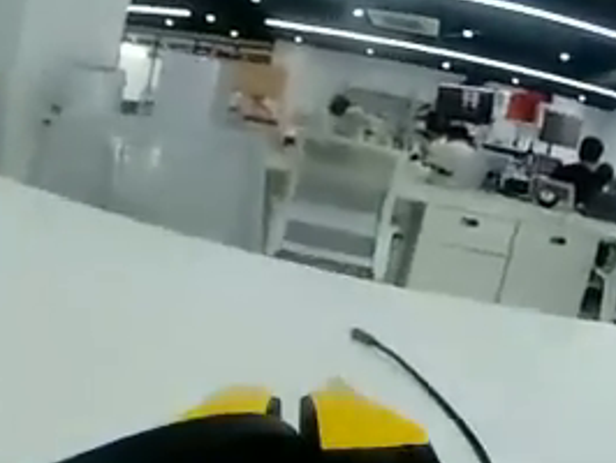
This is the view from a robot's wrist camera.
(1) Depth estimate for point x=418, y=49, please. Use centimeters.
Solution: 488.8 cm
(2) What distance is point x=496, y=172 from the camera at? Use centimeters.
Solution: 293.6 cm
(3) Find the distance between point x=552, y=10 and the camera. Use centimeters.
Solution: 429.7 cm
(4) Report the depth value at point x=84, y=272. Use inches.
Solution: 21.4 in
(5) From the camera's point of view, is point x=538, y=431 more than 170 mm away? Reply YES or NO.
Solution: YES
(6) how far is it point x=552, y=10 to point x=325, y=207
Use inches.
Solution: 158.4 in
